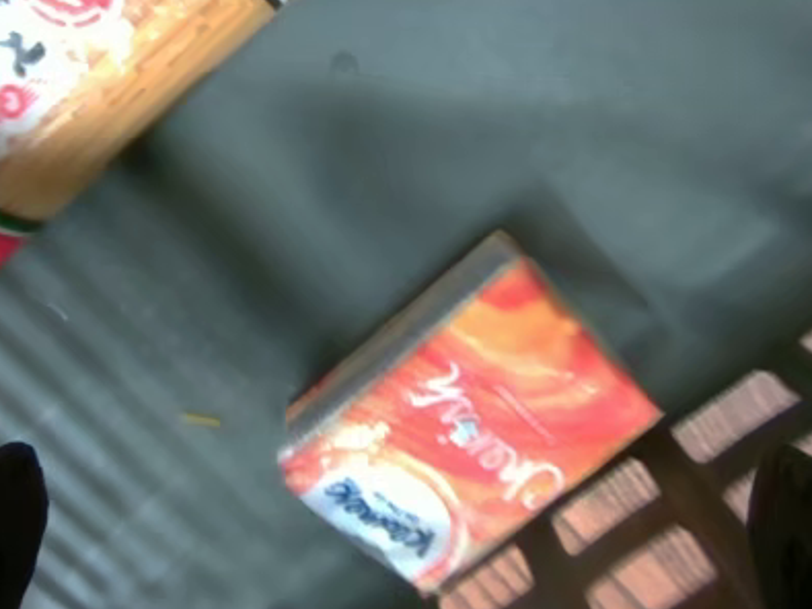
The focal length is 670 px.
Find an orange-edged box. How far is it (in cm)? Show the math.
Position in the image: (482, 406)
Endpoints: (339, 529), (581, 321)
Span in pixels = √((581 − 339)² + (529 − 321)²) = 319 px
Actual span ≈ 7.5 cm
Depth = focal length × actual span ÷ span in pixels = 670 × 7.5 ÷ 319 = 15.8 cm
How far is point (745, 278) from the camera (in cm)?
16.8
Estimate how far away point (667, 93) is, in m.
0.16
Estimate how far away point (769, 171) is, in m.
0.16
